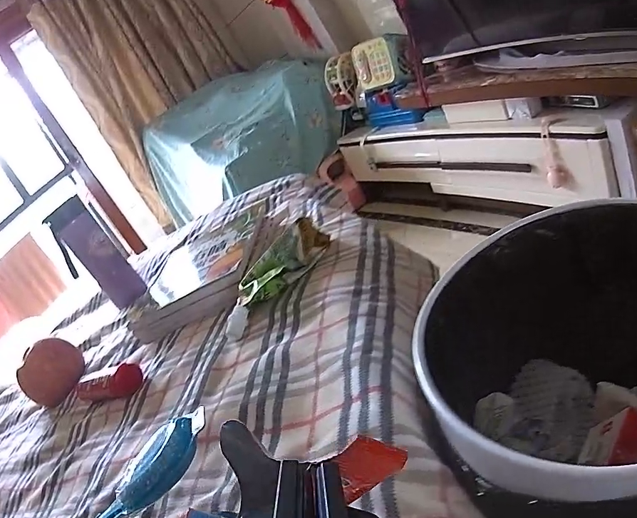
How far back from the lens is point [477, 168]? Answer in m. About 1.265 metres.
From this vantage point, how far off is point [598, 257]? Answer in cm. About 25.6 centimetres.
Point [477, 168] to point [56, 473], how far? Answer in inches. About 50.6 inches.
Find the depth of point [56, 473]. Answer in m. About 0.320 metres.
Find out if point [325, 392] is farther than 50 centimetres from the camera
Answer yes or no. No.
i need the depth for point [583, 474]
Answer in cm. About 11.3 centimetres.
